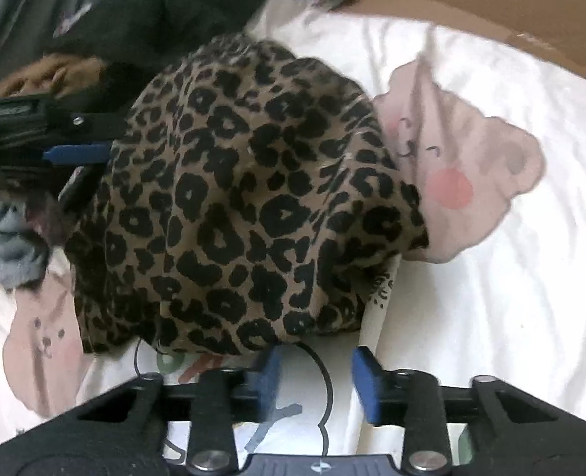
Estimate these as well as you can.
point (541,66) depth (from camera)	32.7 centimeters
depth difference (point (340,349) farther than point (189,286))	3.3 centimeters
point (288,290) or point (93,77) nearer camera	Point (288,290)
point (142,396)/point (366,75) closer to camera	Point (142,396)
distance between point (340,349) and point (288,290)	7.1 centimeters
